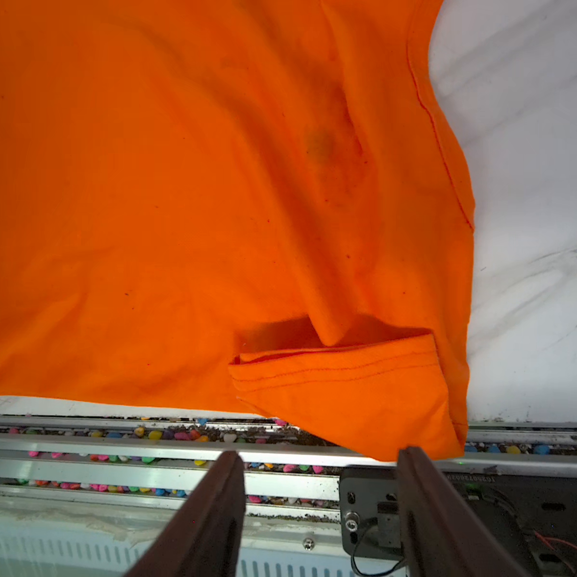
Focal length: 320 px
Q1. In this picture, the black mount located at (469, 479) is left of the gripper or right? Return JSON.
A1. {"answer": "right"}

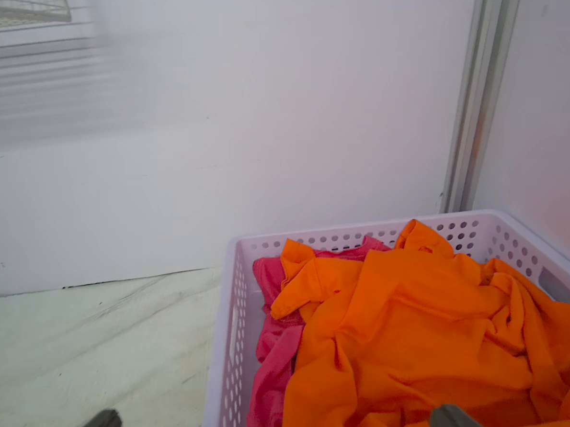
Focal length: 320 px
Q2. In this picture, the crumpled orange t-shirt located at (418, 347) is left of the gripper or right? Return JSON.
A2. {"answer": "right"}

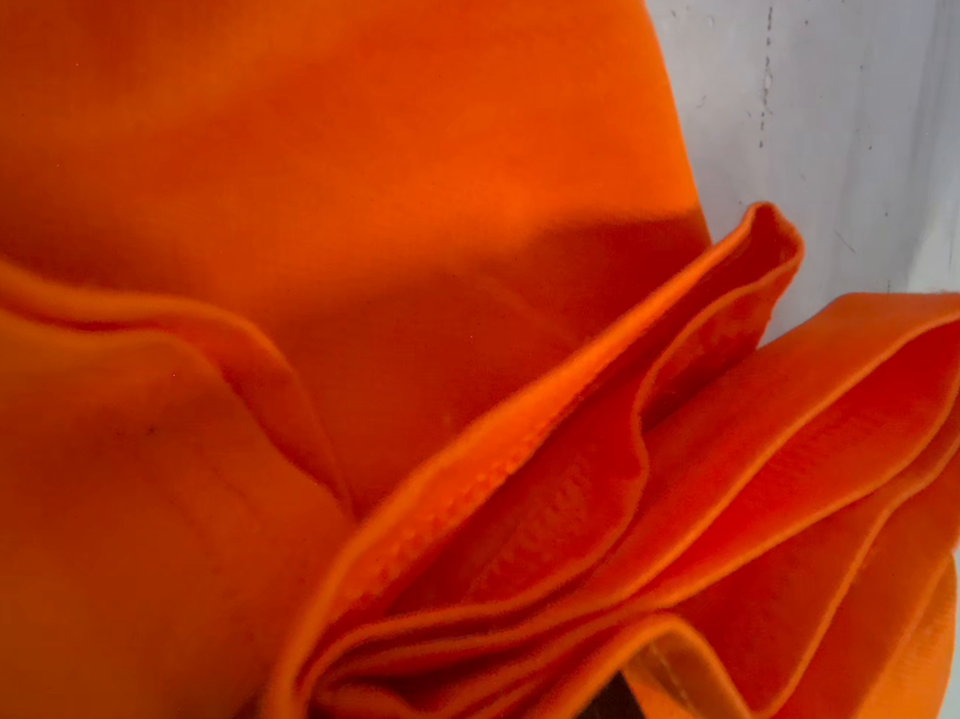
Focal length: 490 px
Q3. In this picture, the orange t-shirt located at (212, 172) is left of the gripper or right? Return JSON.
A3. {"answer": "left"}

